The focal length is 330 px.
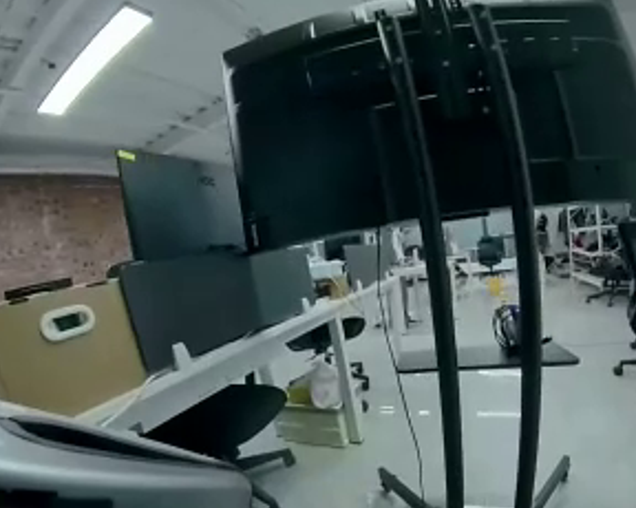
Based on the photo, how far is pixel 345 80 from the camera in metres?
0.834

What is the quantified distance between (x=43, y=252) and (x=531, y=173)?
376.0cm

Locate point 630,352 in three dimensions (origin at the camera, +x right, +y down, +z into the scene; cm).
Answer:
(238.2, 56.7, 188.5)

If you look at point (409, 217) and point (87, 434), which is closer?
point (87, 434)

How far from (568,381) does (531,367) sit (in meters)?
1.562

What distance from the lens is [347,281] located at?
1.653m

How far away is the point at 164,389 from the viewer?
63.0 cm

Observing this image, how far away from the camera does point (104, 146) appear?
3.496m

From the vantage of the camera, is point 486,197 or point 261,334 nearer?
point 486,197

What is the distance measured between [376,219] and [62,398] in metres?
0.774

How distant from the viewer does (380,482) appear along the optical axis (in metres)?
1.053

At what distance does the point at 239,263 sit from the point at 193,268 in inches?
7.12

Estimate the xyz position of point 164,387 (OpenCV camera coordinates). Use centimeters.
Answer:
(-33.1, 26.6, 62.8)

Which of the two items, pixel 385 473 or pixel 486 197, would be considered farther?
pixel 385 473

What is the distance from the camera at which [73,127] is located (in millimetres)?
2919

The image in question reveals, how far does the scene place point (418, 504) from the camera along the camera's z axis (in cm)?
82.4

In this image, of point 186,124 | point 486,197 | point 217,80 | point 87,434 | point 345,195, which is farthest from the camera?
point 186,124

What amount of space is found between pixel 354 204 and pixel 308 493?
112.8cm

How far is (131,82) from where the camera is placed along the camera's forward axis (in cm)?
267.3

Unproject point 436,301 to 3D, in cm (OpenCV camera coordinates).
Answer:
(26.3, 9.8, 71.6)

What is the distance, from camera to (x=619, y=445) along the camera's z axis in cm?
96.4

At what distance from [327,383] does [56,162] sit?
11.391 ft

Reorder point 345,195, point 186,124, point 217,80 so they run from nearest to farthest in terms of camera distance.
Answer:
1. point 345,195
2. point 217,80
3. point 186,124
